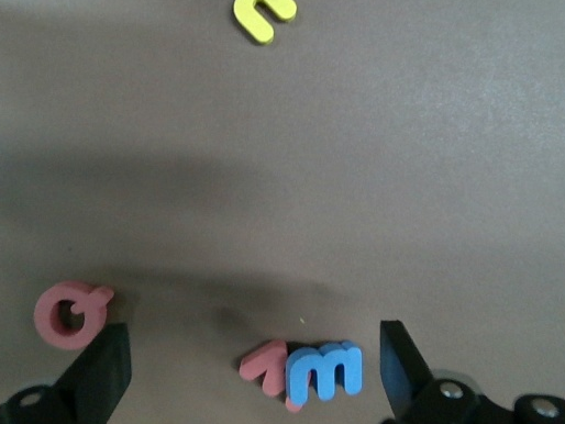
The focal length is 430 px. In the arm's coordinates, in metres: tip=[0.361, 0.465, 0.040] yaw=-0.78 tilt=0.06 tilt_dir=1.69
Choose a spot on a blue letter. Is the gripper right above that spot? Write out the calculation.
Blue letter: pixel (343, 355)
Going straight down, the gripper lands at: (265, 286)
Error right in the image: about 0.037 m
Error up in the image: about -0.031 m
Image right, in the arm's axes = (cos(yaw), sin(yaw)) = (cos(-0.78), sin(-0.78)) = (0.711, -0.703)
Image up, in the arm's axes = (-sin(yaw), cos(yaw)) = (0.703, 0.711)
Move = error right * image right + error up * image up = 0.037 * (0.711, -0.703) + (-0.031) * (0.703, 0.711) = (0.005, -0.048) m
Target = tip + move = (0.361, 0.465) + (0.005, -0.048) = (0.366, 0.417) m
Distance to move = sqrt(0.005^2 + (-0.048)^2) = 0.048 m
Lined up (within 0.02 m)? 0.048 >= 0.02, so no
